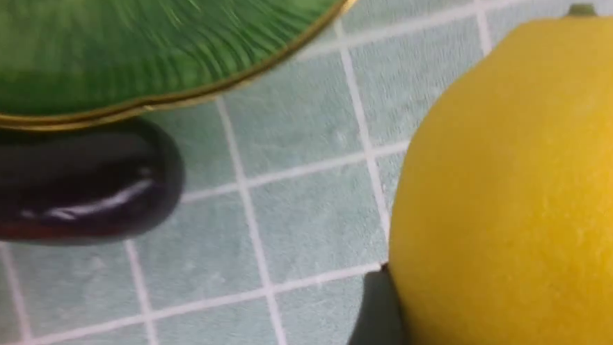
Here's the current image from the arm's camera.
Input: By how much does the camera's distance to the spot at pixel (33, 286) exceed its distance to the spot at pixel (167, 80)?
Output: 4 cm.
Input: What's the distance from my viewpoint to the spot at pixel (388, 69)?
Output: 22 cm.
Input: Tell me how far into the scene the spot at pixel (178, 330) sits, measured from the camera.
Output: 24 cm.
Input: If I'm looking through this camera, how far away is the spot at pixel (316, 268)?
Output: 23 cm.
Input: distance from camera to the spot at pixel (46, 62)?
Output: 23 cm.
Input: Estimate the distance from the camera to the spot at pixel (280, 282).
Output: 23 cm.
